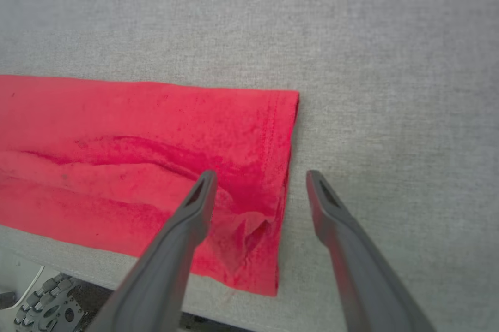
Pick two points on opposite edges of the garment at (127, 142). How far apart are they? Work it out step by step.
True size ≈ 12.9 cm
Endpoints: (120, 252), (131, 82)
Apparent size = √((131 - 120)² + (252 - 82)²) = 170 px
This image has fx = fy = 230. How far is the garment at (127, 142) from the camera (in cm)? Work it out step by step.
Depth = focal length · true size / apparent size = 230 · 12.9 / 170 = 17.5 cm
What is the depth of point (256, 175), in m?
0.143
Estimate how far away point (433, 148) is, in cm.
12.5
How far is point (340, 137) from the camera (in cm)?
13.7
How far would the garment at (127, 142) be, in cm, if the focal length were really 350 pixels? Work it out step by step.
Depth = focal length · true size / apparent size = 350 · 12.9 / 170 = 26.6 cm
